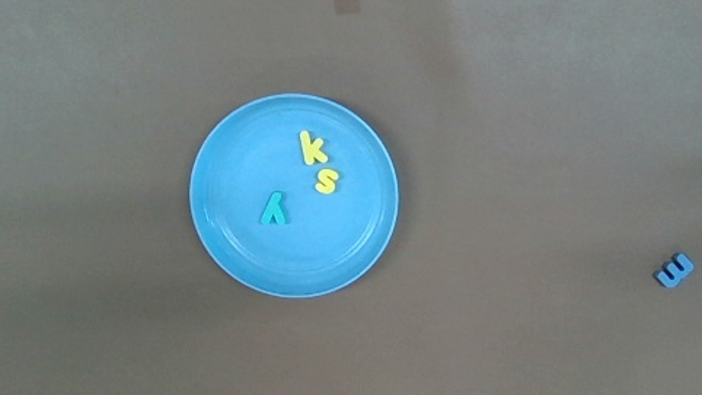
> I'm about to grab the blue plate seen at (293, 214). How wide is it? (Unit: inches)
7.8
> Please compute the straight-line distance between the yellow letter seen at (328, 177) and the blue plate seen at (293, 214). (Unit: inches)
2.0
